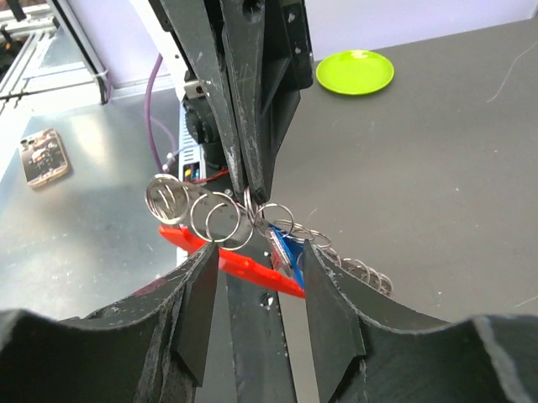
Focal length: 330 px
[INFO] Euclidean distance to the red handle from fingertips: 50 mm.
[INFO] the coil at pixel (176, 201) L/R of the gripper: Left.
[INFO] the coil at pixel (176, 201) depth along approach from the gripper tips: 18 mm.
